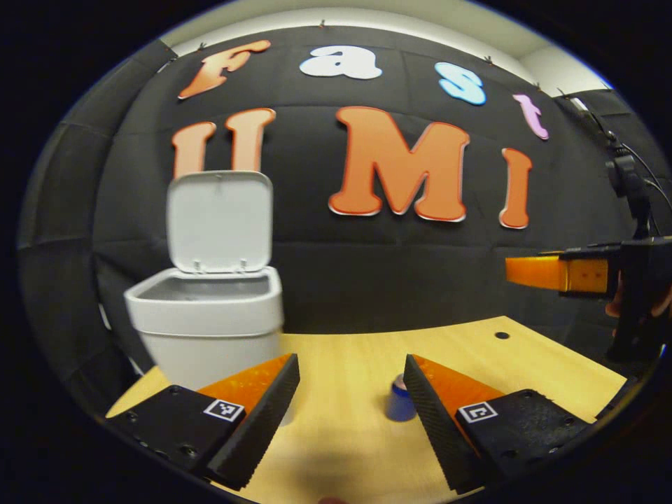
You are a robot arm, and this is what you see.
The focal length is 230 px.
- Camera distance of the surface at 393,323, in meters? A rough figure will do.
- About 0.59 meters from the camera.
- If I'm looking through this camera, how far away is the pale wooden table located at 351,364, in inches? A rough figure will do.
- The depth is 18 inches.
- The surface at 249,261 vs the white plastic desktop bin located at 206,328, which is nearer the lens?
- The white plastic desktop bin located at 206,328 is closer.
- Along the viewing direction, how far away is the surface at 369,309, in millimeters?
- It's 576 millimeters away.
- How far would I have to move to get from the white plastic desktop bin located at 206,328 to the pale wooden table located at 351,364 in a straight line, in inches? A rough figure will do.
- Looks like 14 inches.
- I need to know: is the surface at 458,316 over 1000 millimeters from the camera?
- Nope.
